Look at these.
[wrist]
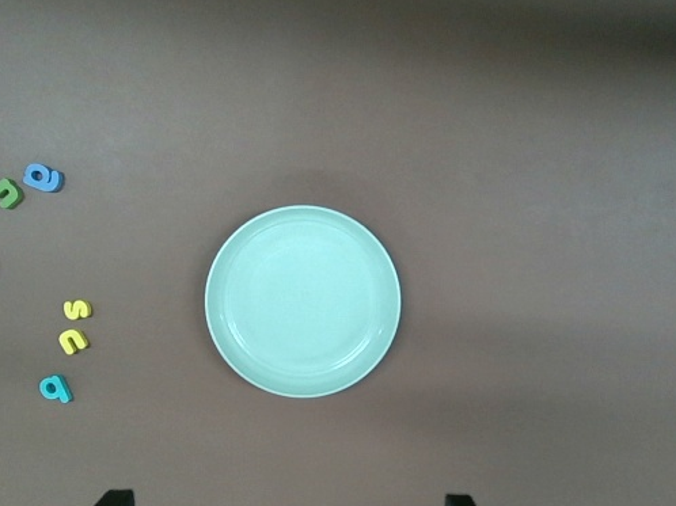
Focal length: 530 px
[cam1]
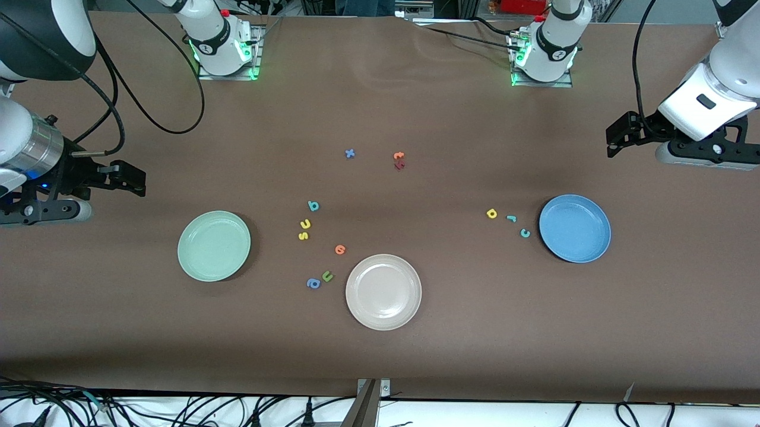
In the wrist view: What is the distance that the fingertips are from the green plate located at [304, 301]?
39.8 centimetres
